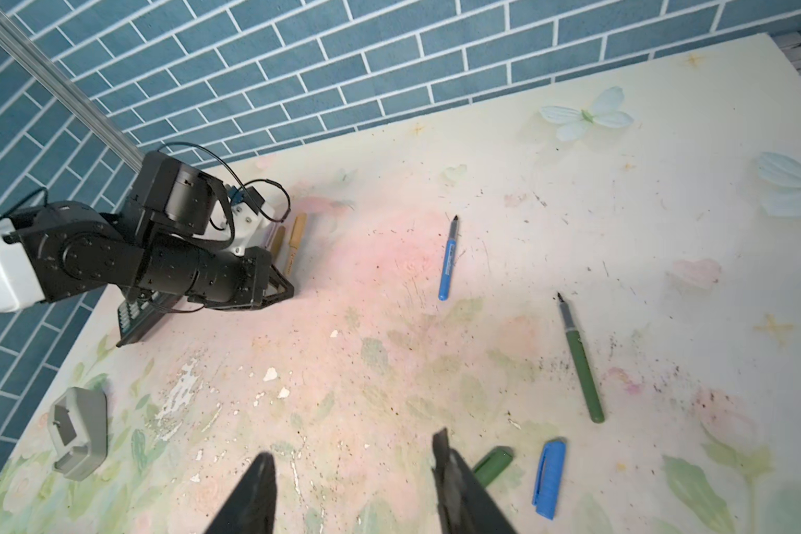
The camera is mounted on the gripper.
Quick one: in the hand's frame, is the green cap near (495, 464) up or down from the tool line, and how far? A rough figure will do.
The up/down move of the end effector in its own frame that lines it up with the green cap near (495, 464) is 20 cm down.
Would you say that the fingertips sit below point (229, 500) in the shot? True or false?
False.
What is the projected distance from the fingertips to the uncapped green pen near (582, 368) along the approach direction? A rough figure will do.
Along the gripper's pointing direction, the uncapped green pen near (582, 368) lies ahead of the fingertips by 19 cm.
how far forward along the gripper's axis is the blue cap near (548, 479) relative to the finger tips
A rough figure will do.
The approach depth from the fingertips to the blue cap near (548, 479) is about 13 cm.
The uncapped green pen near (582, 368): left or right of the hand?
From the hand's current position, the uncapped green pen near (582, 368) is to the right.
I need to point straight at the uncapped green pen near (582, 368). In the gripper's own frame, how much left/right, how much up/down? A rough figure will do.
In the end effector's frame, pointing the fingers straight at the uncapped green pen near (582, 368) calls for a shift of 22 cm to the right and 14 cm down.
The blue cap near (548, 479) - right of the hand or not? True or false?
True
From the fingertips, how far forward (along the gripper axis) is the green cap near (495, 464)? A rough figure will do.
In the gripper's forward direction, the gap from the tips to the green cap near (495, 464) measures 15 cm.
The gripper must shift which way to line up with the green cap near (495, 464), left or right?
The green cap near (495, 464) is positioned to the gripper's right.
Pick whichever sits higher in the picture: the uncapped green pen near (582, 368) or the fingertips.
The uncapped green pen near (582, 368) is higher in the picture.
